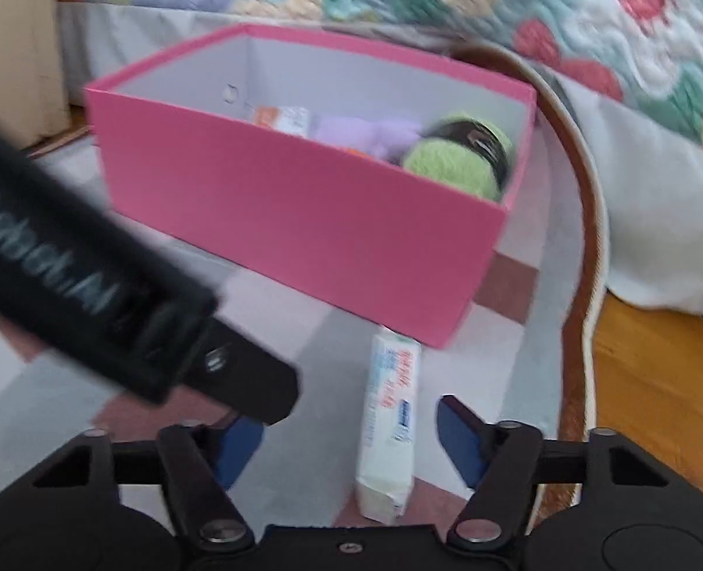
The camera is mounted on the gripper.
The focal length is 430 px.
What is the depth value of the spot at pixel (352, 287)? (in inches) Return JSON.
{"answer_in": 10.1}
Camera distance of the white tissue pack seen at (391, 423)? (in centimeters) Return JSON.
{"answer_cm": 17.8}
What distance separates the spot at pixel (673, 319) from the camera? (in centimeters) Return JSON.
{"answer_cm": 33.0}
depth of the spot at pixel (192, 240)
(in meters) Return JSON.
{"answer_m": 0.294}
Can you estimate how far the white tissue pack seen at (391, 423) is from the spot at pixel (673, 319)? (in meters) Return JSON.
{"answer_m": 0.328}
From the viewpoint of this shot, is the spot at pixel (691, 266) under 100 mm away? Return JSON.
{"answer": false}
